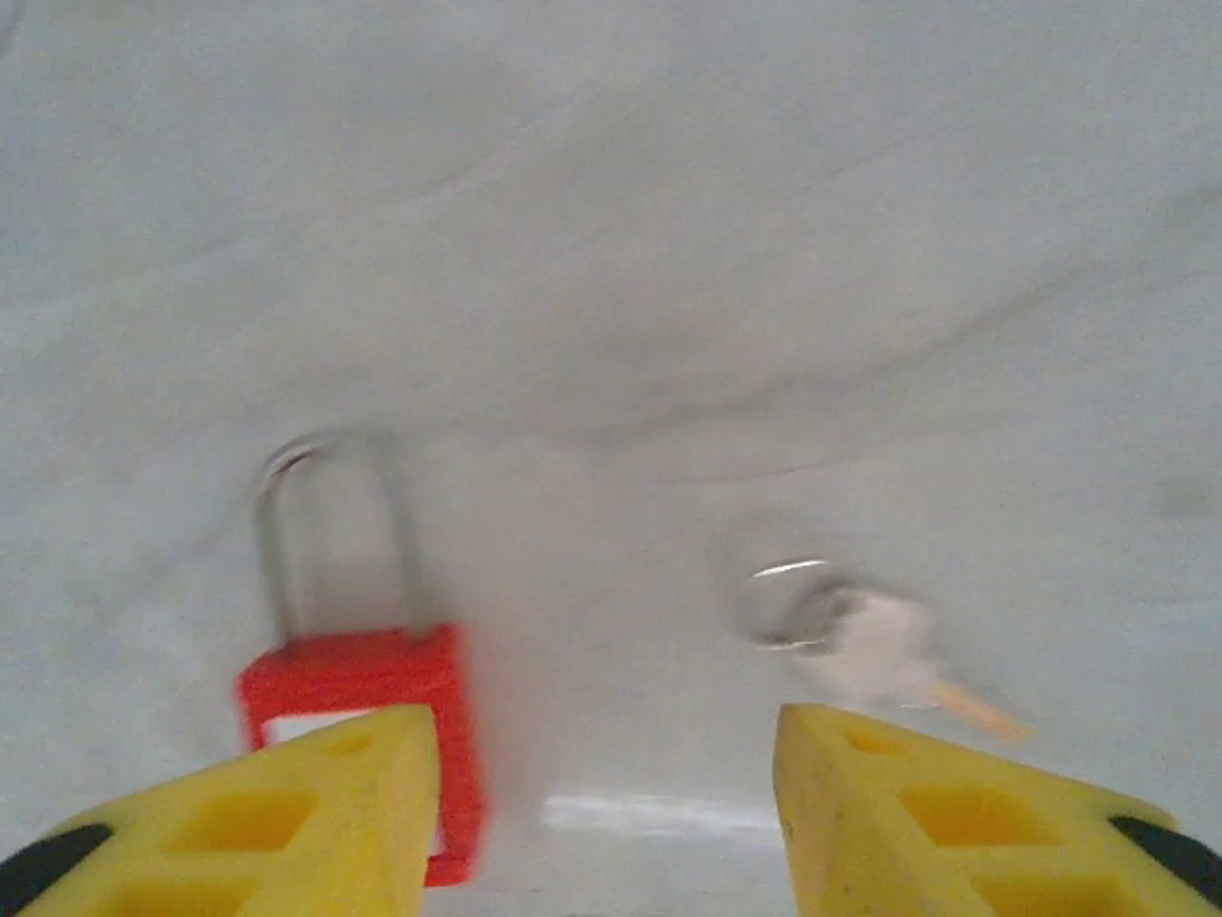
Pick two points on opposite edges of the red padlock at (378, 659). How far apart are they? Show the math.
Physical size ≈ 4.1 cm
Edge pixels: (239, 678), (463, 648)
Size in pixels = √((463 - 239)² + (678 - 648)²) = 226 px
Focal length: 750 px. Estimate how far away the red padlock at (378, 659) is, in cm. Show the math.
Distance = focal length × physical size / size in pixels = 750 × 4.1 / 226 = 13.6 cm
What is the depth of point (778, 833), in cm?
15.9
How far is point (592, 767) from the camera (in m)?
0.158
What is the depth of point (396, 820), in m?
0.076
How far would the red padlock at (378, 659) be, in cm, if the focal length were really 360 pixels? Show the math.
Distance = focal length × physical size / size in pixels = 360 × 4.1 / 226 = 6.5 cm
